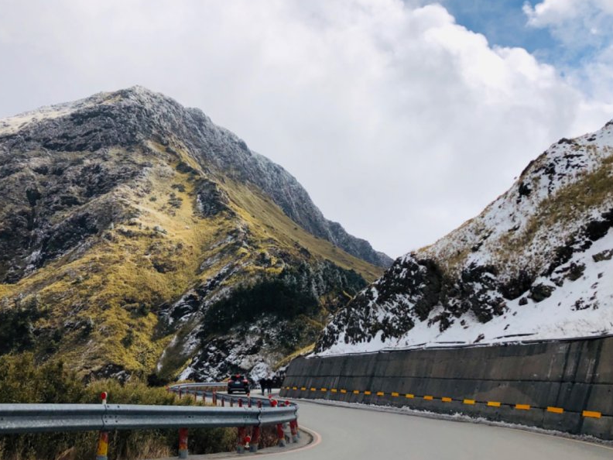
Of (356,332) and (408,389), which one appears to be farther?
(356,332)

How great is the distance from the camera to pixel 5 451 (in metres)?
7.91

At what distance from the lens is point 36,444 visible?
27.4 feet

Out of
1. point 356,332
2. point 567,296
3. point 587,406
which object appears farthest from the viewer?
point 356,332

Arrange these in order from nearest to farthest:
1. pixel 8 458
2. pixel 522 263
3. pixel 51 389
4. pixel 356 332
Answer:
pixel 8 458 < pixel 51 389 < pixel 522 263 < pixel 356 332

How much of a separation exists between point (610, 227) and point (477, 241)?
24.7 ft

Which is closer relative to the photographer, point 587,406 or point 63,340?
point 587,406

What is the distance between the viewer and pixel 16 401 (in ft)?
30.9

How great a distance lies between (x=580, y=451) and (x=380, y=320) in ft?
75.8

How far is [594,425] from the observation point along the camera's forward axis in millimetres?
14311

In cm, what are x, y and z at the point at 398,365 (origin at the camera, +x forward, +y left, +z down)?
(2621, -413, 609)

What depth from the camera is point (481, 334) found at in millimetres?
25779

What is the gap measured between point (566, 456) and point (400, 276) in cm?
2424

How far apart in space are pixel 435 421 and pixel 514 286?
10035 mm

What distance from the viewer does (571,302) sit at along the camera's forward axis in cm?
2238

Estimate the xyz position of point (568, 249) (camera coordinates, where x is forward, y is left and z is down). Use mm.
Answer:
(25695, -11581, 855)

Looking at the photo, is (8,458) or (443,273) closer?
(8,458)

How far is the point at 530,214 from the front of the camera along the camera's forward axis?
30019mm

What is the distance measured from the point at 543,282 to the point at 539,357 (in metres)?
8.18

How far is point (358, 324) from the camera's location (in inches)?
1479

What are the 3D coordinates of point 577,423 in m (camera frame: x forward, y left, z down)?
(14.94, -6.87, 4.91)

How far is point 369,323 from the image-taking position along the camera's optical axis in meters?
36.0

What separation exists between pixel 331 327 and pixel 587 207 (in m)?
20.4
